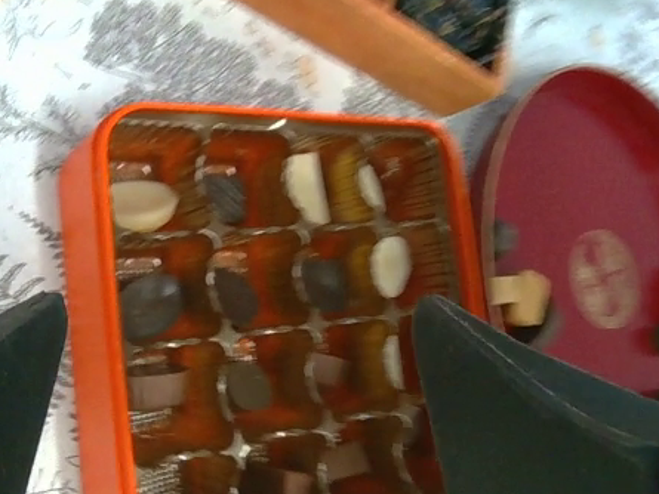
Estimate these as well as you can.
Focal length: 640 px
[INFO] real distance the orange box at 80,354 to pixel 551,379: 19.3 centimetres.
[INFO] pixel 231,139 observed depth: 27.1 centimetres.
[INFO] pixel 231,139 to pixel 493,120 straight line: 23.2 centimetres.
[INFO] Distance (pixel 504,478, pixel 242,222): 20.4 centimetres.
[INFO] the orange box at 80,354 camera distance: 24.0 centimetres.
[INFO] pixel 242,222 z distance from camera: 29.0 centimetres.
[INFO] distance camera to pixel 493,120: 44.2 centimetres.
[INFO] depth of pixel 551,379: 9.9 centimetres.
